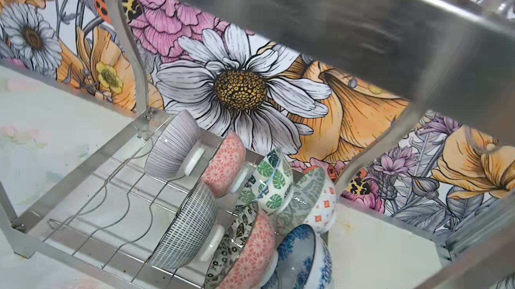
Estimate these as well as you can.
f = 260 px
Query: Depth reading at the grey striped bowl located at (x=181, y=133)? Answer in meters.
Result: 0.376 m
Query: Give the true size of the grey striped bowl located at (x=181, y=133) along its longest axis. Answer in meters.
Result: 0.100 m
Query: What gripper opening do I need for the grey striped bowl located at (x=181, y=133)? Answer in meters.
Result: 0.046 m
